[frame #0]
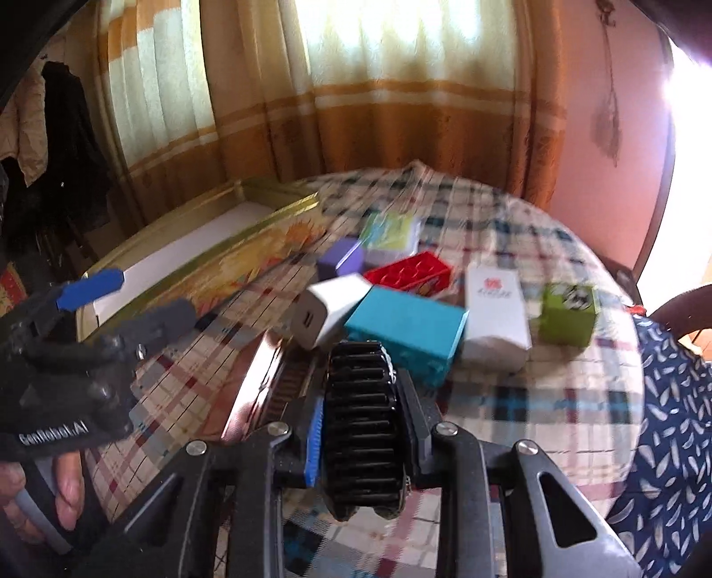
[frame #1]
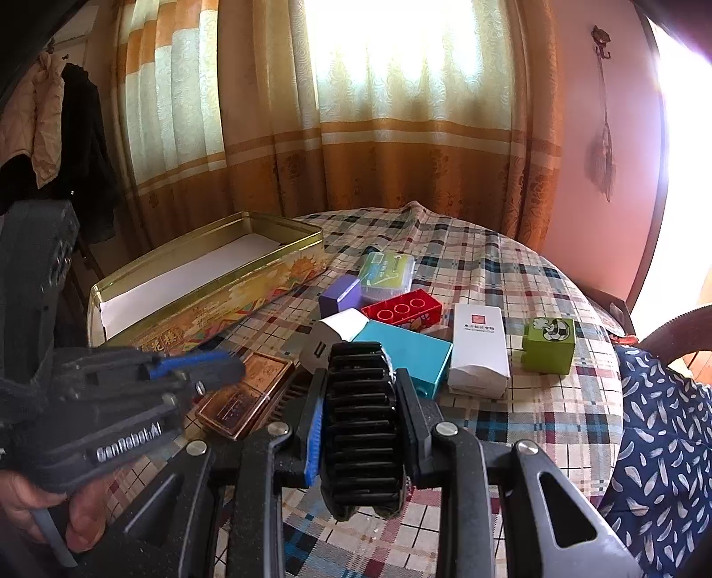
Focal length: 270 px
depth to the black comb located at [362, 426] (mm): 87
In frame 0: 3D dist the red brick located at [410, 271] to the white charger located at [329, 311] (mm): 85
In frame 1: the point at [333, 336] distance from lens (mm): 167
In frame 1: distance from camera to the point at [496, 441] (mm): 135
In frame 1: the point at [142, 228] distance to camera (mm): 1165
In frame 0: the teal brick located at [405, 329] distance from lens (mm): 151
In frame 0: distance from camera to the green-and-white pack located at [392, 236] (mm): 238
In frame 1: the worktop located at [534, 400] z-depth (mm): 152
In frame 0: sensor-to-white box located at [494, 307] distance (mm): 159
